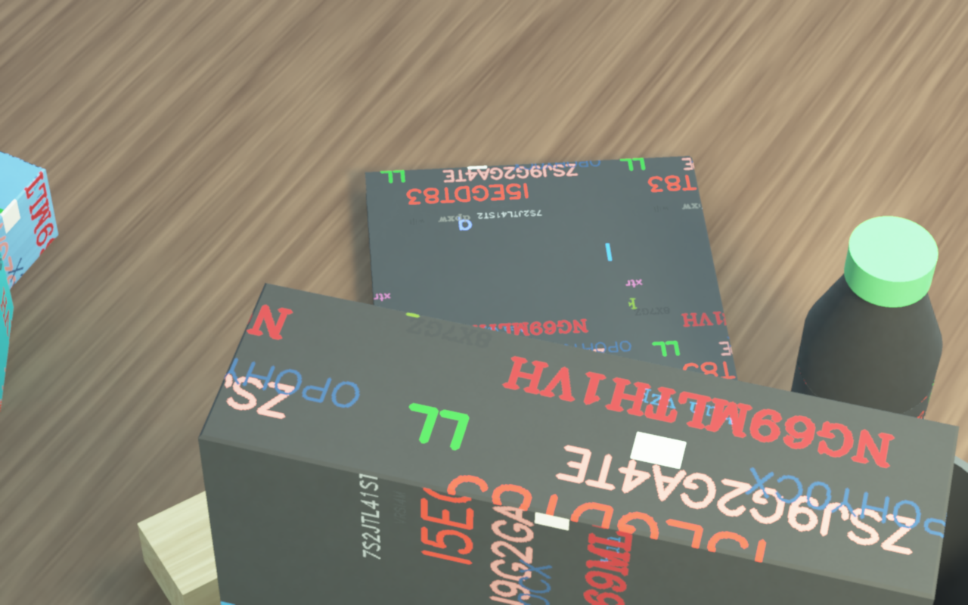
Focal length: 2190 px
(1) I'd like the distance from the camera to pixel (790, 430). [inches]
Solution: 20.8 in
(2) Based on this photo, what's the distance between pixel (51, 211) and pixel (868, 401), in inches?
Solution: 14.5 in
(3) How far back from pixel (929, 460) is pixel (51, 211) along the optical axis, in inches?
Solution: 16.3 in
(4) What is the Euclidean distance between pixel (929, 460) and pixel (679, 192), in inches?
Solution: 17.2 in
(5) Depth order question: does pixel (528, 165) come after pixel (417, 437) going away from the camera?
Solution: yep
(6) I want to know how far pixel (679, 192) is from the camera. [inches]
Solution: 37.5 in
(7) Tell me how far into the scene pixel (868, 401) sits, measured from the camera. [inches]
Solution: 30.3 in
